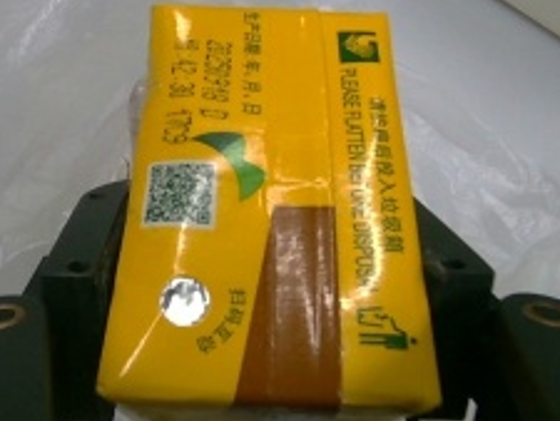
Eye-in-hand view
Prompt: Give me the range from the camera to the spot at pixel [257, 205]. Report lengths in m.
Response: 0.079

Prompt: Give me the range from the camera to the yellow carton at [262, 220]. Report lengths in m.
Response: 0.078

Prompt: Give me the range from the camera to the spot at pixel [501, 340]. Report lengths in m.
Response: 0.075

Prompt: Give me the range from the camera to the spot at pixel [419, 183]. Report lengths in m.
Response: 0.200

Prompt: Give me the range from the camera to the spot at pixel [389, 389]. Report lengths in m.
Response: 0.071

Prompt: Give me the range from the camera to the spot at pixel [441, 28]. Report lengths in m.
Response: 0.239

